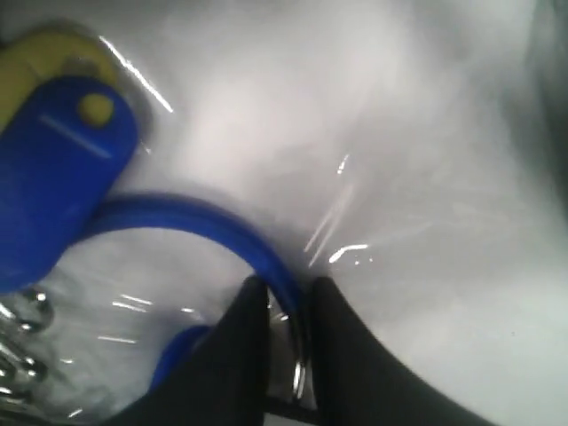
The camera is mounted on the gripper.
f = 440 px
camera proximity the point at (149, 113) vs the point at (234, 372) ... point at (234, 372)
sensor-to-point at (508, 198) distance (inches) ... 5.0
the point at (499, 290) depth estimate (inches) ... 5.1
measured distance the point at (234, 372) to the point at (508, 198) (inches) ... 3.8
